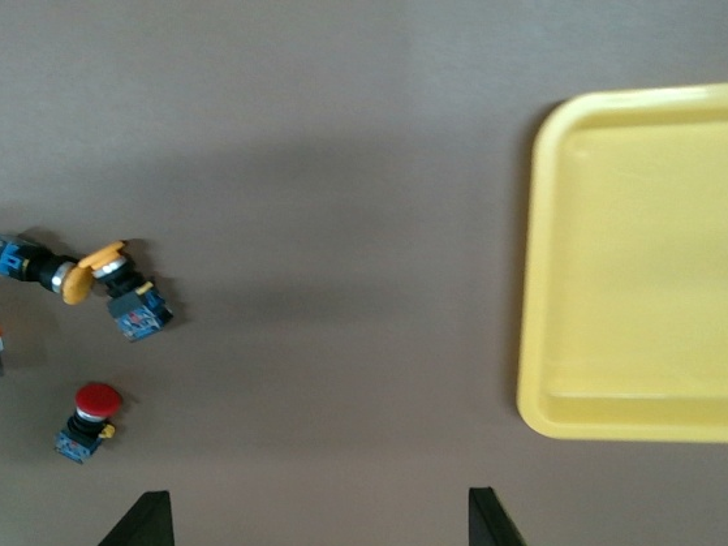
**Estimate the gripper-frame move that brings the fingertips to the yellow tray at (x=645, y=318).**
right by 243 millimetres, up by 30 millimetres, forward by 234 millimetres

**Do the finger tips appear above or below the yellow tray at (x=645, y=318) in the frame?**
below

